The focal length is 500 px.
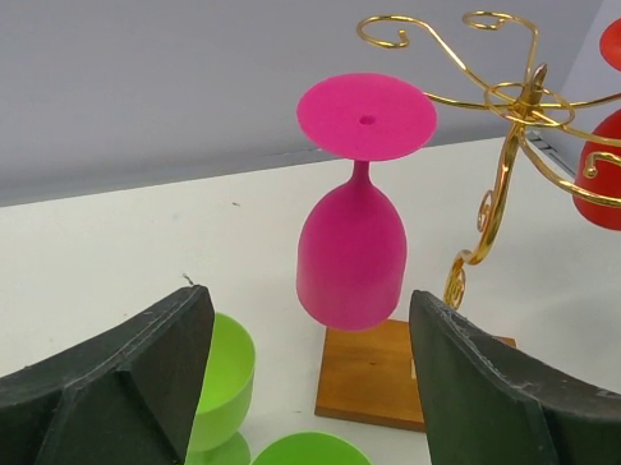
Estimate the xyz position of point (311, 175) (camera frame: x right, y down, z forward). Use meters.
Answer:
(0.001, -0.089, 0.788)

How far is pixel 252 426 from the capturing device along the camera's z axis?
0.477 meters

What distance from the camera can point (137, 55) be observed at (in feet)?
2.120

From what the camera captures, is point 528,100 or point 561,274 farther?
point 561,274

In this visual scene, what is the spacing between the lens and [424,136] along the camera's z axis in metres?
0.259

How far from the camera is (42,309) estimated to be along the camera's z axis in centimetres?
55.7

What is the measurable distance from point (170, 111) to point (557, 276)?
58.3cm

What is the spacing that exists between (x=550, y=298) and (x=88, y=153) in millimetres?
659

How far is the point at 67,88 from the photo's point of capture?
64.4 centimetres

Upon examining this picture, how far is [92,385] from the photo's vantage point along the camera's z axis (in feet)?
0.254

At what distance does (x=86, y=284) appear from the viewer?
1.937ft

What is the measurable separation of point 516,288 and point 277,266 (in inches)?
12.24

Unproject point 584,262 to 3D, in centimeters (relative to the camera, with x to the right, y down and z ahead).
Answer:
(38.6, 4.2, 69.0)

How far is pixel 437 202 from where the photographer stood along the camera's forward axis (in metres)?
0.765

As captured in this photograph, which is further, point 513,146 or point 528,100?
point 513,146

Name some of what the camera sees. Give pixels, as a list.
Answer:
- green glasses [216, 377]

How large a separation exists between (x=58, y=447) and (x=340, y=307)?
0.284 meters

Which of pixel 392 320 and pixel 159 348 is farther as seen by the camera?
pixel 392 320
